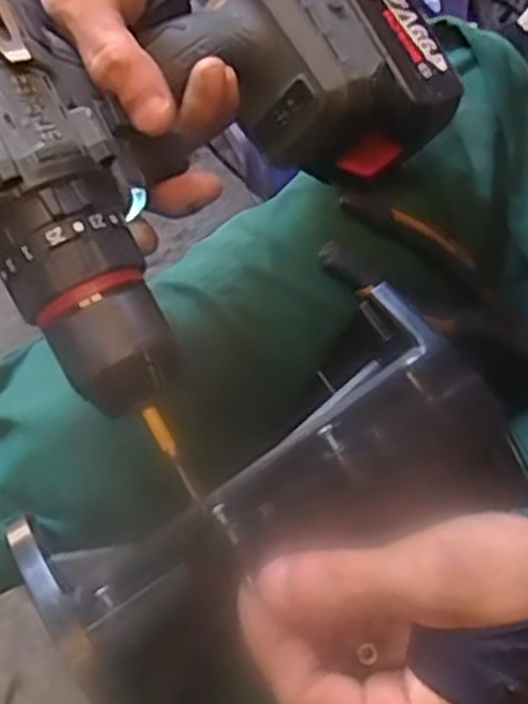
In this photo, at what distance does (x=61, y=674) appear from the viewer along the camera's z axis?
79.9 cm

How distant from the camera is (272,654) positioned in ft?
0.865

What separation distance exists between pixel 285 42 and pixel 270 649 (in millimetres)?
278

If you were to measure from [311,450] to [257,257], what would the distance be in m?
0.159

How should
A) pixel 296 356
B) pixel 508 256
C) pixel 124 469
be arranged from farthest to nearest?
pixel 508 256 → pixel 296 356 → pixel 124 469

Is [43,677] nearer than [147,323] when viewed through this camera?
No

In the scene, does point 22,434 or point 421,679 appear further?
point 22,434

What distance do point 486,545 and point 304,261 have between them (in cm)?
20.3

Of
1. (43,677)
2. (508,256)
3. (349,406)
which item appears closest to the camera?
(349,406)

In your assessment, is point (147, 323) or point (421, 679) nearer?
point (421, 679)

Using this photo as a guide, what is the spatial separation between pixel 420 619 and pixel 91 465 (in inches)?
6.69

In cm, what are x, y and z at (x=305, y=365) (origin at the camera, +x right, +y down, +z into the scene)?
(2.1, 0.7, 41.3)

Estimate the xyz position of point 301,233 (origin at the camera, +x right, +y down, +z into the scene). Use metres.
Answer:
(0.019, -0.060, 0.416)

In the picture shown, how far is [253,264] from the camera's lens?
16.08 inches

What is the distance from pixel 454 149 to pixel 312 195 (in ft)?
0.338

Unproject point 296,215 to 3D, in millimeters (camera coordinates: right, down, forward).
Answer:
(16, -68, 415)

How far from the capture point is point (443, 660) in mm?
244

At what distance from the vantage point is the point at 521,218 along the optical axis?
1.513 feet

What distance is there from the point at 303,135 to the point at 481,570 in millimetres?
247

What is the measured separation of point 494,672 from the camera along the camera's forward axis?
236mm

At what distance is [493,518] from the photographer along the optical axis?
25.9 centimetres

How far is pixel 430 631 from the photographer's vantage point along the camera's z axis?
24.9 cm

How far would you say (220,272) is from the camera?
1.325 feet
